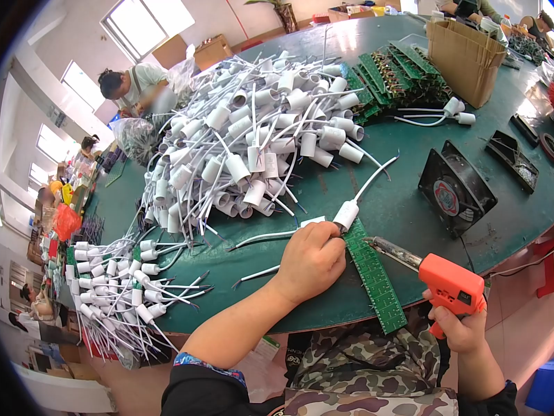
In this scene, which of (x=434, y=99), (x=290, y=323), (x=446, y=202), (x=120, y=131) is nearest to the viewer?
(x=446, y=202)

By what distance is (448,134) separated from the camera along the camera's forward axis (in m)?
0.339

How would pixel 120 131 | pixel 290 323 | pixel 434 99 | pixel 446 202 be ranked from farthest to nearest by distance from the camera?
pixel 120 131
pixel 434 99
pixel 290 323
pixel 446 202

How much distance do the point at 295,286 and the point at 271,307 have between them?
49 mm

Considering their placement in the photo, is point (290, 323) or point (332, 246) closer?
point (332, 246)

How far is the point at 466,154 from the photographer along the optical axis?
0.303 m

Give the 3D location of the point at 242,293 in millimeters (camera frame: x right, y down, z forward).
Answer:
(-68, 161, 375)

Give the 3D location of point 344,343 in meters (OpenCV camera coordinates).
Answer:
(0.132, 0.281, 0.357)

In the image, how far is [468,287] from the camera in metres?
0.134

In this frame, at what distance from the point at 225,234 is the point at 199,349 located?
0.803 feet

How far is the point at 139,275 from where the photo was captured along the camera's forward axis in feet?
1.403

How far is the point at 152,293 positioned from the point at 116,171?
0.824 meters

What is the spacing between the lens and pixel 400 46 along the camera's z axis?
35.3cm

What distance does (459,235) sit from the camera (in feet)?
0.803

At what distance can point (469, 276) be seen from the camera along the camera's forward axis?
0.140 metres

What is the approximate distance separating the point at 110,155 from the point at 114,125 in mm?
450

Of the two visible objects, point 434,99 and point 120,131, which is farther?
point 120,131

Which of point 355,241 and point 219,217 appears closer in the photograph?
point 355,241

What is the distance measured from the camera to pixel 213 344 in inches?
10.60

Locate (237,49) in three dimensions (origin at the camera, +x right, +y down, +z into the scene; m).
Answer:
(-0.761, -2.736, 2.905)

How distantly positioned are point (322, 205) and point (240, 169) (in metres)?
0.159

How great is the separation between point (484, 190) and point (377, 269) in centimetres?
20.3

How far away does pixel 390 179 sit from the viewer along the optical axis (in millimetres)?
353
